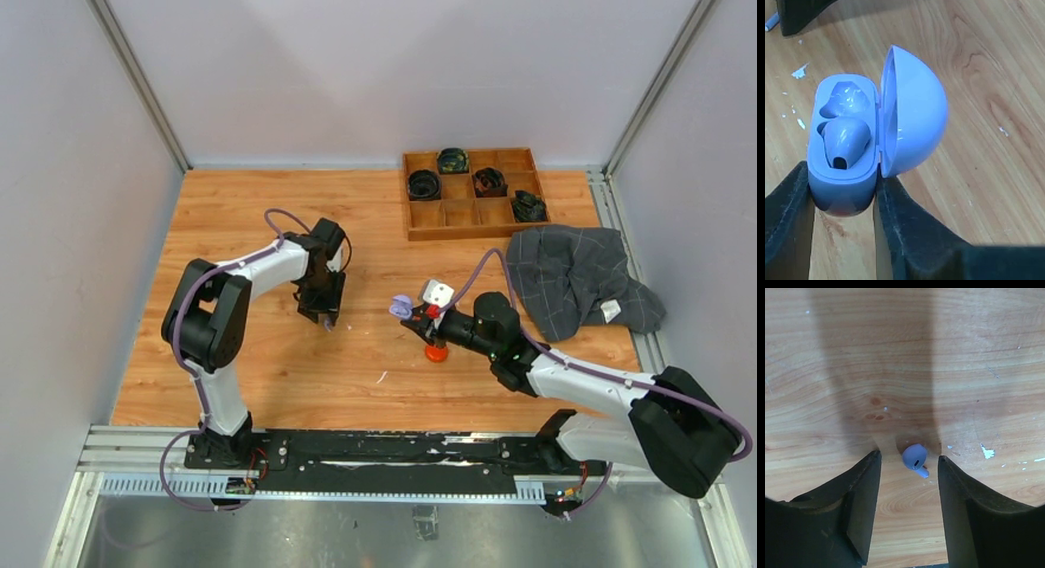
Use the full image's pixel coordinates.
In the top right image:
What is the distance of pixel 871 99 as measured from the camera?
13.4 cm

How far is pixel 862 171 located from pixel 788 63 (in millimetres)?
213

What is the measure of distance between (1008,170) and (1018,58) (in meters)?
0.106

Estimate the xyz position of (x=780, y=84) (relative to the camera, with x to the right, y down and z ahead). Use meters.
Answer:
(-0.090, -0.040, 0.294)

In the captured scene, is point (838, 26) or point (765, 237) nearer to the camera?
point (765, 237)

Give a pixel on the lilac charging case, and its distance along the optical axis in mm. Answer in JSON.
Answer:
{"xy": [842, 193], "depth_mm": 114}

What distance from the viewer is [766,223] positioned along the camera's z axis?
0.296 feet

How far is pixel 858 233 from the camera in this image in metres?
0.266

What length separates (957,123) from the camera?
12.58 inches

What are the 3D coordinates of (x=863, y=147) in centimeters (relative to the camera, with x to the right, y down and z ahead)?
(-1.2, 0.2, 11.9)

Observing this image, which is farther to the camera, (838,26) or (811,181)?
(838,26)

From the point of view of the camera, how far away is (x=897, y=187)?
0.398 ft

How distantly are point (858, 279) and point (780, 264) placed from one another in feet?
0.596

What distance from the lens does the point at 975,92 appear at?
1.103ft

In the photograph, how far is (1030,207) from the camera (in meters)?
0.306

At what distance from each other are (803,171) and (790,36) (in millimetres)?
208

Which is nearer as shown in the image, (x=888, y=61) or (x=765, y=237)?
(x=765, y=237)

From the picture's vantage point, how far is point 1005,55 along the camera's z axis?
360mm
